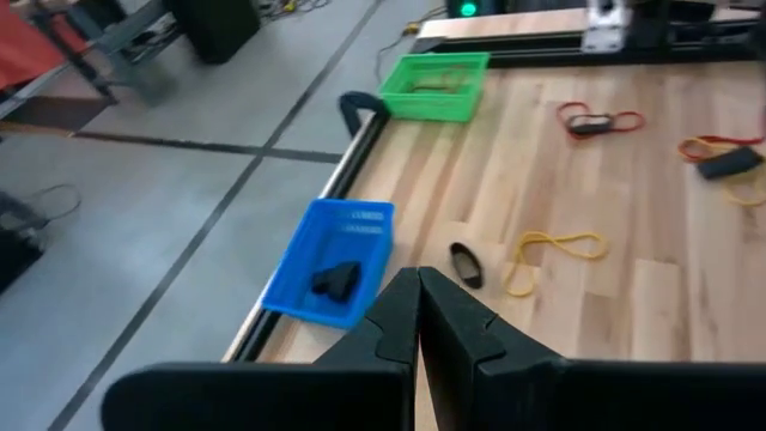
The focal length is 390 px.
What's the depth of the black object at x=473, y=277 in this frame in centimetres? 41.0
